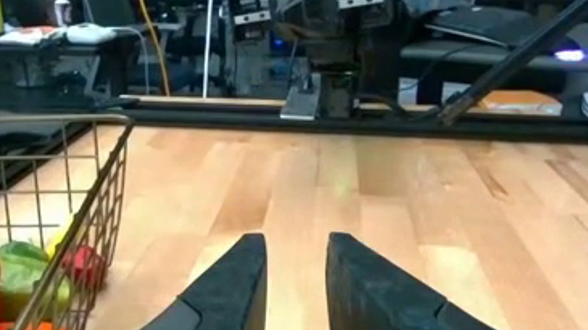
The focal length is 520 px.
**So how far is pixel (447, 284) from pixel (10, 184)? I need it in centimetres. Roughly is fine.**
I'd say 46 centimetres.

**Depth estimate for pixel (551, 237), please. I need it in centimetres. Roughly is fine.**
Estimated at 49 centimetres.

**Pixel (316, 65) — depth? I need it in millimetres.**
Its depth is about 727 millimetres.

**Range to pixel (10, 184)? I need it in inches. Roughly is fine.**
It's about 22 inches away.

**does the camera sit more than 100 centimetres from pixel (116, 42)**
yes

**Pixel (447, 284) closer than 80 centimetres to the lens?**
yes

